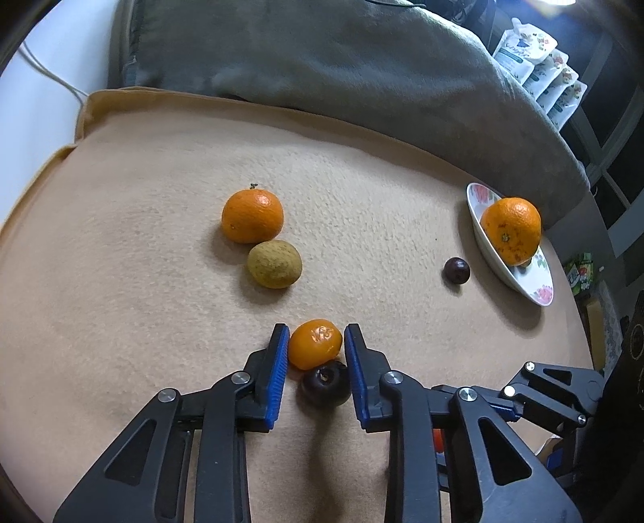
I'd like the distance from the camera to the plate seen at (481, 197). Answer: Close to 267 mm.
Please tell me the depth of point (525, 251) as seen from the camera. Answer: Point (525, 251) sits about 186 mm away.
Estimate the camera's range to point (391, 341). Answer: 142 mm from the camera.
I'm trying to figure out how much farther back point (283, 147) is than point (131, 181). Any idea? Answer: The gap is 68 mm.
